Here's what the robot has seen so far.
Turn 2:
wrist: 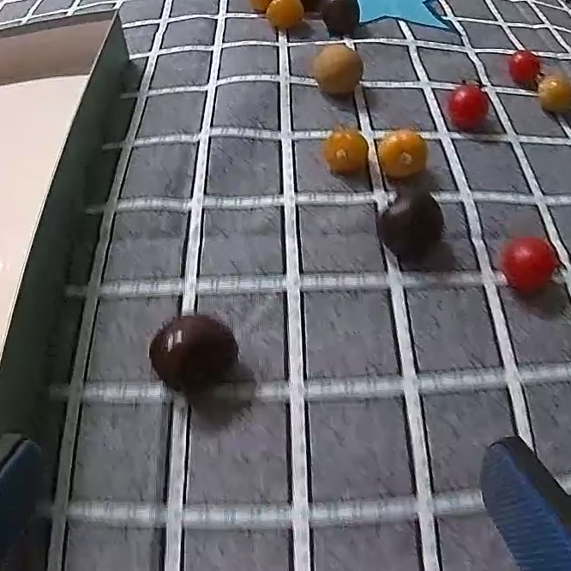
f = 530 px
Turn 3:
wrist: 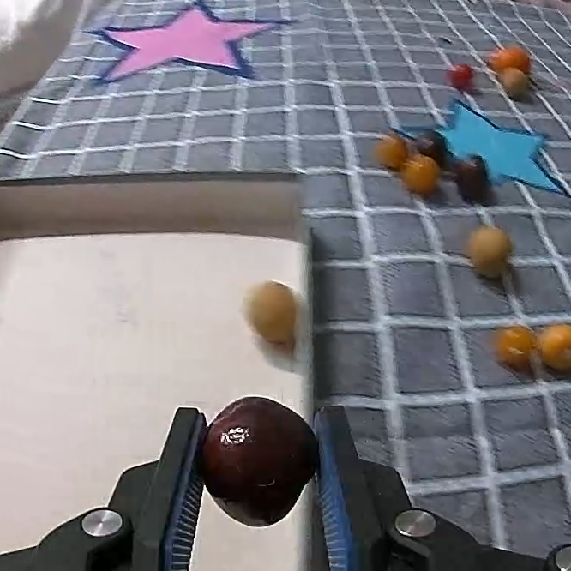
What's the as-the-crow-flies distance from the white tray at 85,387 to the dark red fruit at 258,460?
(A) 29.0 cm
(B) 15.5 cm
B
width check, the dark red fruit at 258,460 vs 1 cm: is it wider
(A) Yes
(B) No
A
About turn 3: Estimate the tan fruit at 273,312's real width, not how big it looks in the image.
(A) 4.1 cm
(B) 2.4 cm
B
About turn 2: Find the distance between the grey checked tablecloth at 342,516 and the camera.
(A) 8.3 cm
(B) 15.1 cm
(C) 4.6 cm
B
